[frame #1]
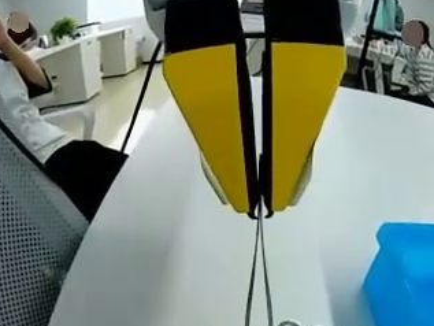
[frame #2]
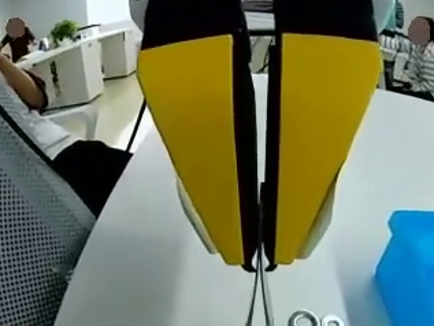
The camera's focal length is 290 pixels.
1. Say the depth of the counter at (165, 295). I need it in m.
0.17
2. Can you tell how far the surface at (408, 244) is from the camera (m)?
0.13
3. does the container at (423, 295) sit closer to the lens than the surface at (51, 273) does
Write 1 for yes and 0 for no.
1
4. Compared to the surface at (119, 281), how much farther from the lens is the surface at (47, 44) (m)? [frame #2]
2.82
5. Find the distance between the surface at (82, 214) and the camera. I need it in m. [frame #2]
0.23
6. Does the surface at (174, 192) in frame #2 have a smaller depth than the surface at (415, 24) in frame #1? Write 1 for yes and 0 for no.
1
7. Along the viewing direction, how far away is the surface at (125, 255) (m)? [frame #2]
0.20
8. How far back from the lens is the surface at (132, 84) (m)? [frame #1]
3.49
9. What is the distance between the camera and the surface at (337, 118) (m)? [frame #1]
0.46
